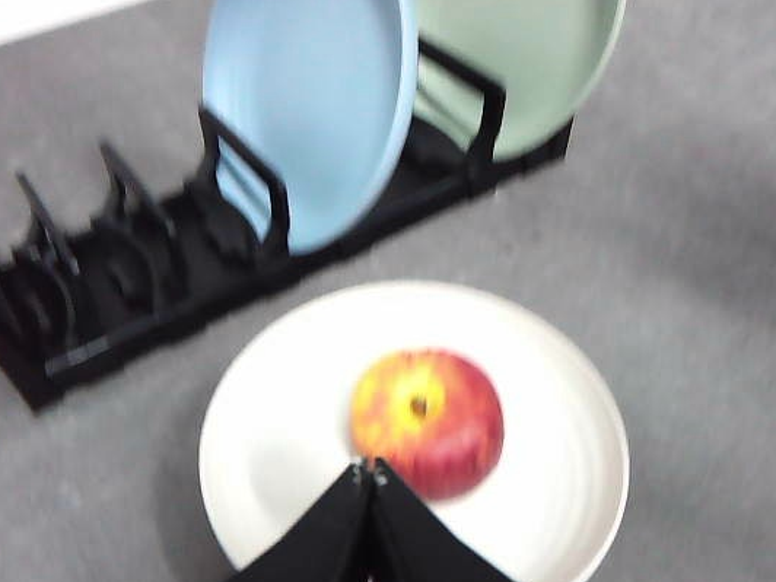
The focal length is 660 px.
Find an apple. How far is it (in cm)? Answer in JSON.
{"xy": [426, 414], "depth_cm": 31.9}
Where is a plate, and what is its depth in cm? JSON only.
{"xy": [543, 517], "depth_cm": 30.6}
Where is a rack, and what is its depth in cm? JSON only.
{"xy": [83, 301], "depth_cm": 39.1}
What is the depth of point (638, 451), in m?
0.338
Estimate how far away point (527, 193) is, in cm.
47.3
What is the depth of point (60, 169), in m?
0.516
